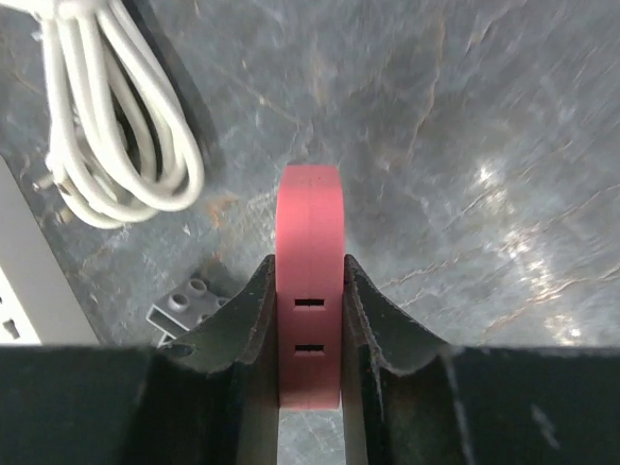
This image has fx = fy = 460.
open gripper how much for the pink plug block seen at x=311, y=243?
1.6 centimeters.
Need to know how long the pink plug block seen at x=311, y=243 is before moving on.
6.5 centimeters.
